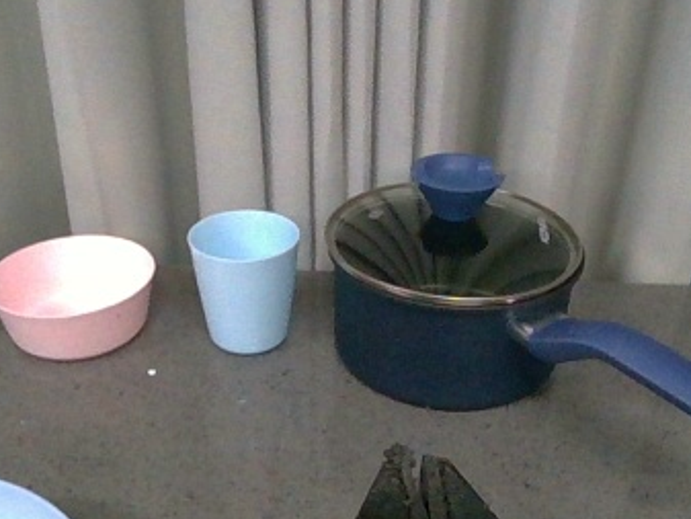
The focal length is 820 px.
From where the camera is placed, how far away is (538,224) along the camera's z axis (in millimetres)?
565

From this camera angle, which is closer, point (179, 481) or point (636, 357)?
point (636, 357)

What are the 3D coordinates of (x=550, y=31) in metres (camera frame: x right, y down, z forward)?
(0.146, -0.161, 0.591)

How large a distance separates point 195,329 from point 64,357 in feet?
0.32

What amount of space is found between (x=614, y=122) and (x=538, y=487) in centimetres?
32.2

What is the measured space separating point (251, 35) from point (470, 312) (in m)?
0.26

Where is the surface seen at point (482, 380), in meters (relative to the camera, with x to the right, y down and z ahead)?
(0.086, 0.076, 0.512)

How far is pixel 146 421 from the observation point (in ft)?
1.69

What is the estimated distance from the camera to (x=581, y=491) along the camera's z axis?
46.3 cm

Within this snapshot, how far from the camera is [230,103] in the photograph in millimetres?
614

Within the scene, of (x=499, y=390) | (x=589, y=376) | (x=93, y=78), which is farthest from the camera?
(x=93, y=78)

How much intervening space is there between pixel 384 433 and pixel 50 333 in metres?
0.24

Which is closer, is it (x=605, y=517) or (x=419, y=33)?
(x=605, y=517)

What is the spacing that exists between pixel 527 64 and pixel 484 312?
0.23 meters

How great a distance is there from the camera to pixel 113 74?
0.62 metres

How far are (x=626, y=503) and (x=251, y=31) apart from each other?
400 millimetres

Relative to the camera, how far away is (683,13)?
587 millimetres

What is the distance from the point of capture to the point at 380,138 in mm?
620

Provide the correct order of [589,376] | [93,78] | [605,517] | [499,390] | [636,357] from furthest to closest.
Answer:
[93,78], [589,376], [499,390], [605,517], [636,357]

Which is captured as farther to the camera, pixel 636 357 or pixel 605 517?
pixel 605 517

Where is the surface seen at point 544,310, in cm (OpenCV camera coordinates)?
(12.0, 3.1, 49.5)

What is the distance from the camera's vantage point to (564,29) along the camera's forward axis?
1.918 ft

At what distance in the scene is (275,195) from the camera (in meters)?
0.66
